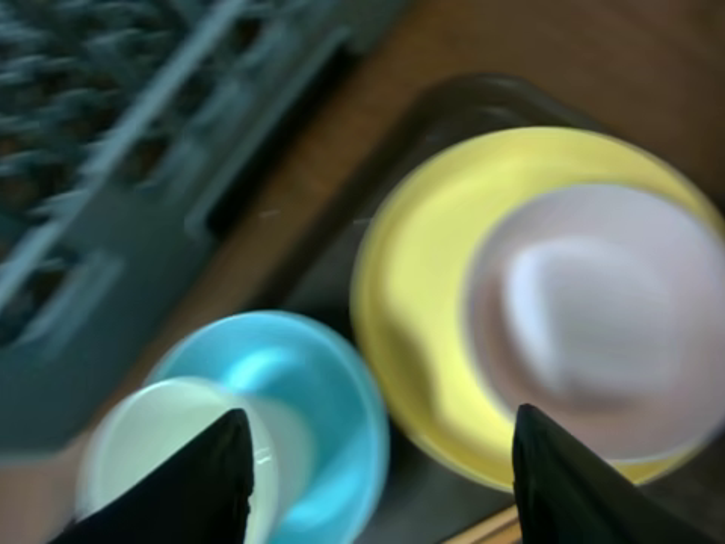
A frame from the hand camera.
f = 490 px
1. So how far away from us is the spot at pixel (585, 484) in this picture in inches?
2.4 inches
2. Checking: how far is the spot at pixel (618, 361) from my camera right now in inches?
9.5 inches
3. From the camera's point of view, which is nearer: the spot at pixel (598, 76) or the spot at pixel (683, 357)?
The spot at pixel (683, 357)
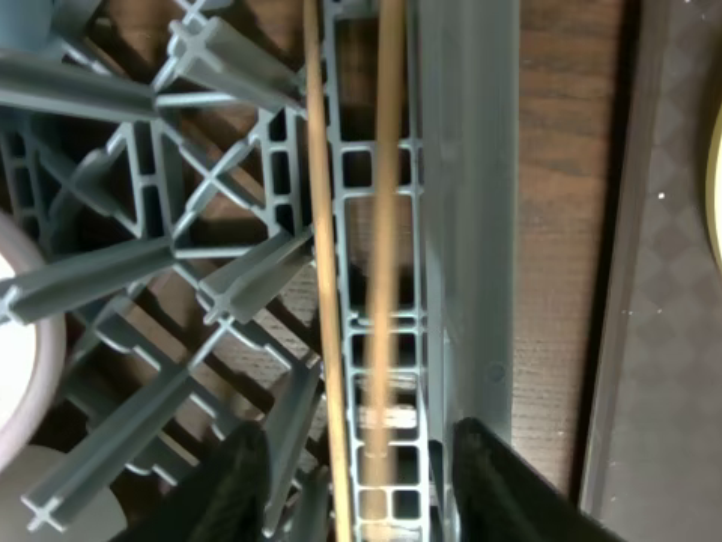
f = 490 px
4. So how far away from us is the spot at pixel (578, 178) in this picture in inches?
7.1 inches
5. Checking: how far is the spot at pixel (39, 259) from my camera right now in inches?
5.7 inches
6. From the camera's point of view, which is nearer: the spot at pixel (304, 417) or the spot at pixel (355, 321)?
The spot at pixel (304, 417)
